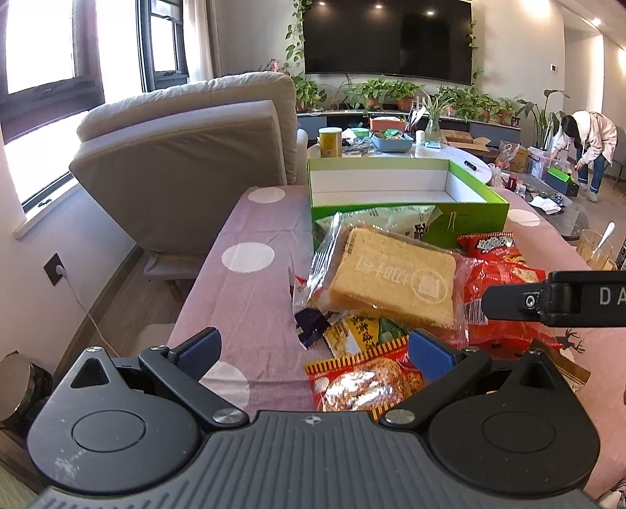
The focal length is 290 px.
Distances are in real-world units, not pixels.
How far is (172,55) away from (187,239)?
184.9 cm

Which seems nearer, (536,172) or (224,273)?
(224,273)

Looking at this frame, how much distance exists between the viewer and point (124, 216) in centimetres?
70.9

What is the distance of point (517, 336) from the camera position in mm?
208

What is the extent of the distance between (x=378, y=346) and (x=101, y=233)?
48.53 inches

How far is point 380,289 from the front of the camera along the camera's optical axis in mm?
223

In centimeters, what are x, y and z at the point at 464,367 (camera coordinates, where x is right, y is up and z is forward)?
(4.7, -3.3, 7.9)

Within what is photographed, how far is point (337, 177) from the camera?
50.8cm

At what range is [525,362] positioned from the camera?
7.4 centimetres

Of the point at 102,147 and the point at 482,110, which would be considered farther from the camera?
the point at 482,110

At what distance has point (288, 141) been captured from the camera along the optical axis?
2.249 feet

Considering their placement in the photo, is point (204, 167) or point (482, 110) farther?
point (482, 110)

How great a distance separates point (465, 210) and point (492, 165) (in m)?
1.03

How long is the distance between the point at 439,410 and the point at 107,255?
4.410 feet

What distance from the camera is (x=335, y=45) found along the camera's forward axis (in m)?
1.99

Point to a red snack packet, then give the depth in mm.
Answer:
[360, 380], 196 mm

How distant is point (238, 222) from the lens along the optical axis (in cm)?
45.6

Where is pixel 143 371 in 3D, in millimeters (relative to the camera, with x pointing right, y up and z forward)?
(-56, -36, 81)
